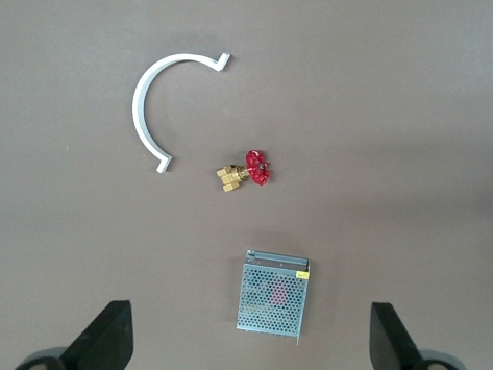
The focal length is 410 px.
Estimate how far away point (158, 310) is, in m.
0.67
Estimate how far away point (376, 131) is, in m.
0.59
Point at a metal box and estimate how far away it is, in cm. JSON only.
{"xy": [274, 285], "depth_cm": 61.2}
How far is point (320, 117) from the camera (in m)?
0.59
